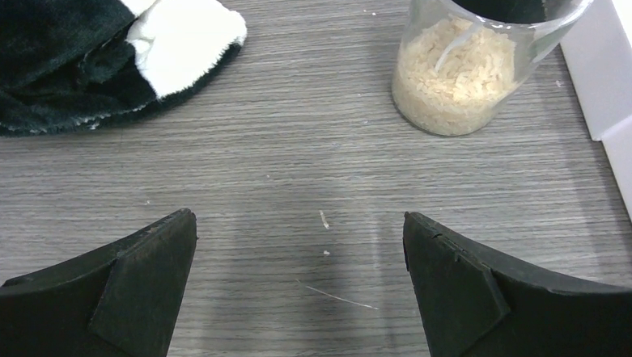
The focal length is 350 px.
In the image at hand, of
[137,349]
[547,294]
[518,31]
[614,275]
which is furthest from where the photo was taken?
[614,275]

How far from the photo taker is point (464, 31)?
0.134m

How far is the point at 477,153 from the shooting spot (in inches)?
7.73

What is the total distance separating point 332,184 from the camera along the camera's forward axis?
19.4 cm

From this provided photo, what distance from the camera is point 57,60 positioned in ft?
0.595

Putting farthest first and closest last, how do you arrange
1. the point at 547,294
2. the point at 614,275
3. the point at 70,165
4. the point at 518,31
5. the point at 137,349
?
the point at 70,165 > the point at 614,275 > the point at 518,31 > the point at 137,349 > the point at 547,294

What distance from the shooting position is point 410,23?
16.0 cm

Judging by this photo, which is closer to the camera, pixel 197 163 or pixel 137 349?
pixel 137 349

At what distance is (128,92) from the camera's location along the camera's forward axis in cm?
19.9

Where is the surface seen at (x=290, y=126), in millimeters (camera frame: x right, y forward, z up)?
(-15, 208, 31)

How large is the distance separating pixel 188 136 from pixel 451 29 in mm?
152

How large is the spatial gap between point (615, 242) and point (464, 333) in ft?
0.445

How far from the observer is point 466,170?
0.193 metres

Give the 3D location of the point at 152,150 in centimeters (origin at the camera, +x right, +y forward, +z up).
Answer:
(-9.8, 20.7, 1.7)

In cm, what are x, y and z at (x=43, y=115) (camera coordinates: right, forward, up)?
(-14.3, 17.6, 3.3)

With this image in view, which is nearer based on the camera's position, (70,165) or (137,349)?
(137,349)

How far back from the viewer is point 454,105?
0.567ft

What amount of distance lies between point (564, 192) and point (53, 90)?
286 mm

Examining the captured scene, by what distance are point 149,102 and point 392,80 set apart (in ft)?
0.464

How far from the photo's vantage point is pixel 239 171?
0.199 m

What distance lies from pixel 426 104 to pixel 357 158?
0.046 metres

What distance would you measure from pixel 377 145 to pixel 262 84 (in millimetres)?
82

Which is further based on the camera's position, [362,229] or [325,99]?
[325,99]
